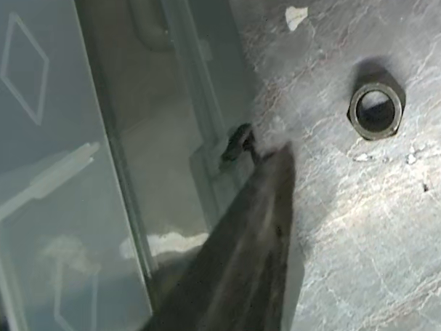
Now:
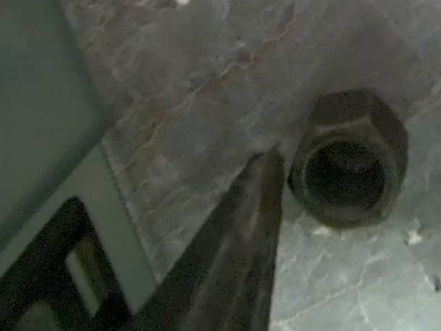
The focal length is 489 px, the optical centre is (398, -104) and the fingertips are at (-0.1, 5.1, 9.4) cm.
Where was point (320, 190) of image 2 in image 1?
[362, 117]
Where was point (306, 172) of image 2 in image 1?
[355, 109]
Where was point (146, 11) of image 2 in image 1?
[274, 35]
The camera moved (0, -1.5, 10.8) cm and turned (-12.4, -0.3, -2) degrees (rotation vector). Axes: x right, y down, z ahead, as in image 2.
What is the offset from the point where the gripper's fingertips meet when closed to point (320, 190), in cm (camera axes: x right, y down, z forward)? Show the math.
Match in image 1: (362, 117)
Lens distortion: small
Corrected for the turn = (362, 117) rotated by (12.4, 0.3, 2) degrees = (362, -2)
Parallax in y = -2 − 190 = -192 px
Pixels from centre = -2 − (-104) = 102 px
Depth = (focal length × move down − pixels from centre × move ahead) ÷ parallax = (489 × (-1.5) − 102 × 10.8) ÷ (-192) = (-733.5 − 1101.6) ÷ (-192) = -1835.1 ÷ (-192) = 9.6 cm
Right of the camera ≈ -1.5 cm
Down from the camera ≈ 5.4 cm
From the fingertips = (right, down, depth) − fingertips = (-1.5, 5.4, 9.6) − (-0.1, 5.1, 9.4) = (-1.4, 0.3, 0.2) cm
Between the fingers? yes
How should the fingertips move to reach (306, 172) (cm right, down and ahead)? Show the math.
Match in image 1: (355, 109)
Lens distortion: small
Corrected for the turn = (355, 109) rotated by (12.4, 0.3, 2) degrees = (355, -9)
Parallax in y = -9 − 172 = -181 px
Pixels from centre = -9 − (-104) = 95 px
Depth = (focal length × move down − pixels from centre × move ahead) ÷ parallax = (489 × (-1.5) − 95 × 10.8) ÷ (-181) = (-733.5 − 1026) ÷ (-181) = -1759.5 ÷ (-181) = 9.7 cm
Right of the camera ≈ -1.8 cm
Down from the camera ≈ 5.1 cm
From the fingertips = (right, down, depth) − fingertips = (-1.8, 5.1, 9.7) − (-0.1, 5.1, 9.4) = (-1.7, 0.0, 0.3) cm
Between the fingers? yes
